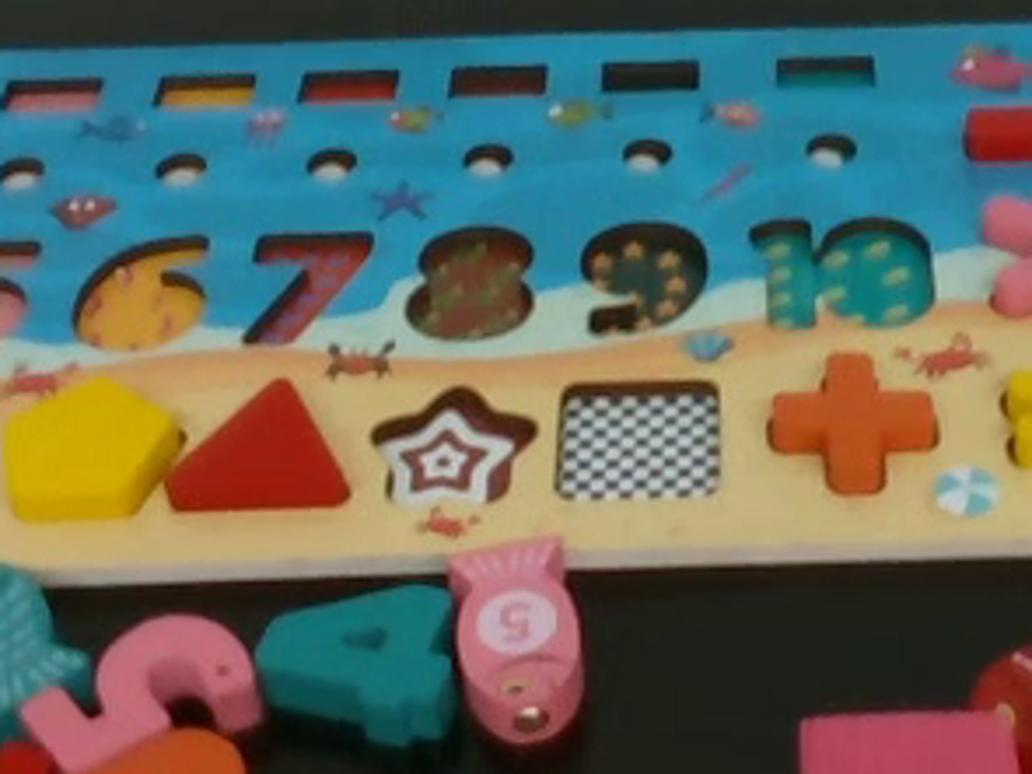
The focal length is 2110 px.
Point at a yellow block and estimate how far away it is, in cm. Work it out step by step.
Pixel: (96, 446)
Edges: (5, 453), (179, 444)
Apparent size = sqrt((179 - 5)**2 + (453 - 444)**2) = 174 px
Actual size ~ 3.6 cm
Depth = focal length * actual size / apparent size = 2110 * 3.6 / 174 = 43.7 cm
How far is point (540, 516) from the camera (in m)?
0.437
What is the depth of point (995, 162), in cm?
51.6
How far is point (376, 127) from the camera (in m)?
0.536
